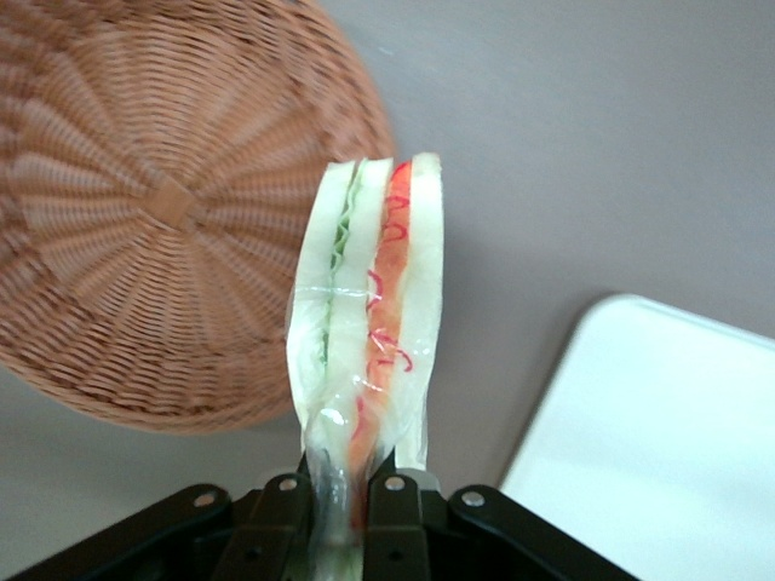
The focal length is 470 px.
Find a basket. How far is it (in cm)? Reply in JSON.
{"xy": [173, 130], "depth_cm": 29.7}
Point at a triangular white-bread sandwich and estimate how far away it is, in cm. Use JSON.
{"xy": [367, 291], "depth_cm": 14.8}
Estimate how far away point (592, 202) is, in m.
0.318
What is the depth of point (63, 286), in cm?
32.8
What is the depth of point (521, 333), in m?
0.346
